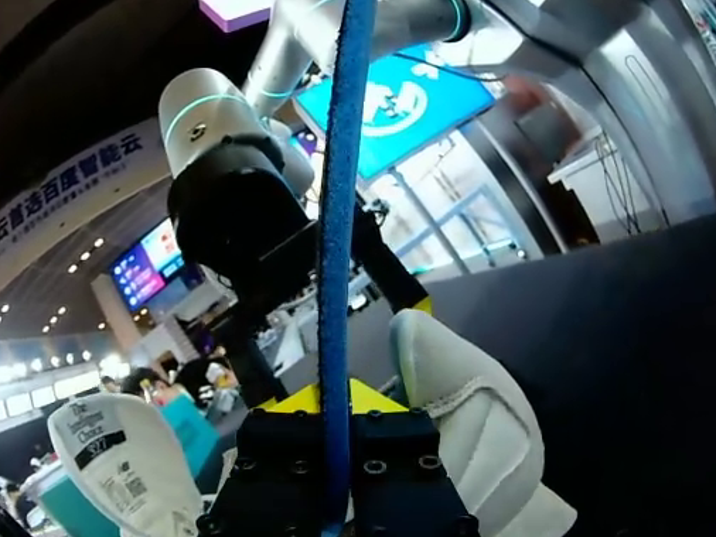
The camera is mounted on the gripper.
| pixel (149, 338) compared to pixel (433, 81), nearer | Pixel (433, 81) |
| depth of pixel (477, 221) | 3.00 meters |
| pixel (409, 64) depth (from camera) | 1.51 meters |
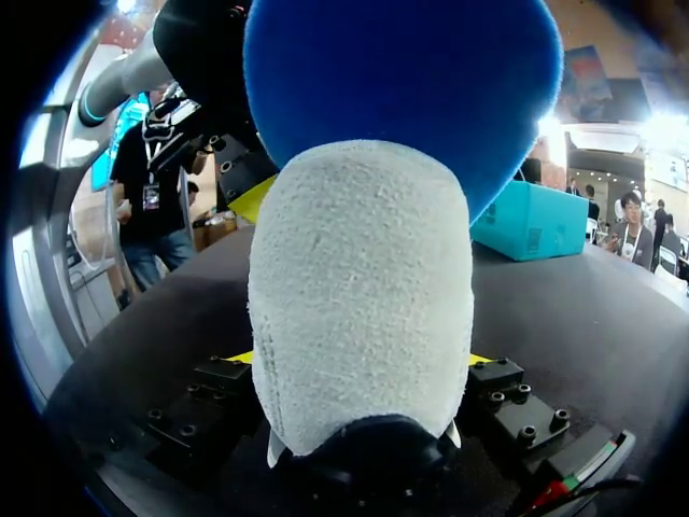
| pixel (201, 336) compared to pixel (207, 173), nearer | Pixel (201, 336) |
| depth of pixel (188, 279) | 0.30 meters |
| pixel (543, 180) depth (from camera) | 3.72 meters |
